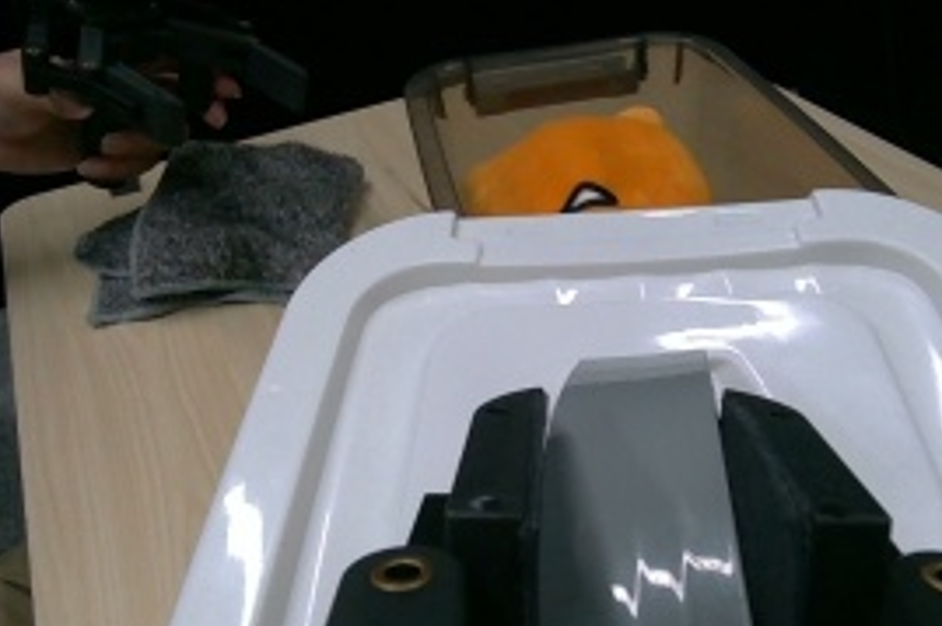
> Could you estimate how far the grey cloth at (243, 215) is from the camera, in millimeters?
475 millimeters
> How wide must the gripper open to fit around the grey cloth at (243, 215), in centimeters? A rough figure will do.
17 centimeters
